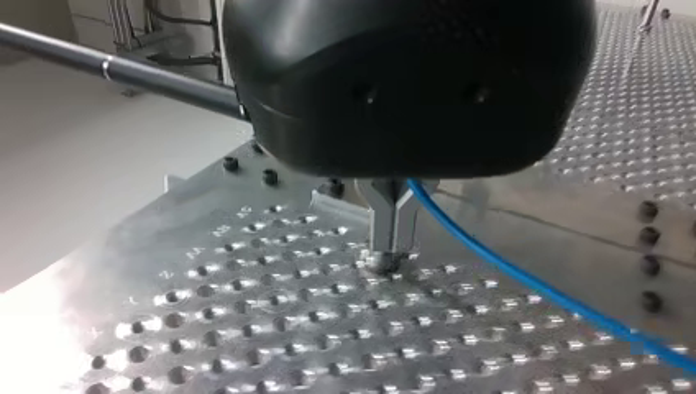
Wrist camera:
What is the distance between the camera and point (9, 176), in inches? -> 62 inches, roughly.
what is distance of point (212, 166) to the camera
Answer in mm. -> About 317 millimetres.
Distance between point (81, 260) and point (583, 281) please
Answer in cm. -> approx 24 centimetres
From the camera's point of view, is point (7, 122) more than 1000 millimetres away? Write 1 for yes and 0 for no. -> 1
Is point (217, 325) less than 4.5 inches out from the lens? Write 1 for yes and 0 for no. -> 0
